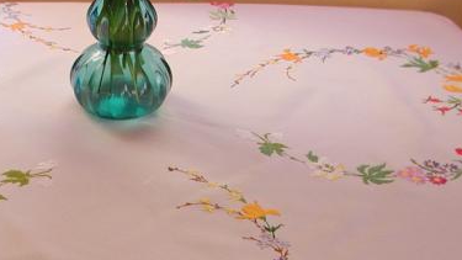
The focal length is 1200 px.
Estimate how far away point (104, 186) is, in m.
1.306
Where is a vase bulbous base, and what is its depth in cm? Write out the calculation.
Pixel: (121, 81)
Endpoints: (70, 80), (171, 81)
Size in the image = sqrt((171 - 70)^2 + (81 - 80)^2) = 101 px
True size ≈ 12.0 cm
Distance from the camera = focal length * true size / size in the image = 1200 * 12.0 / 101 = 142.6 cm
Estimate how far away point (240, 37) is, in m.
1.708
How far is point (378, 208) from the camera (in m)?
1.269
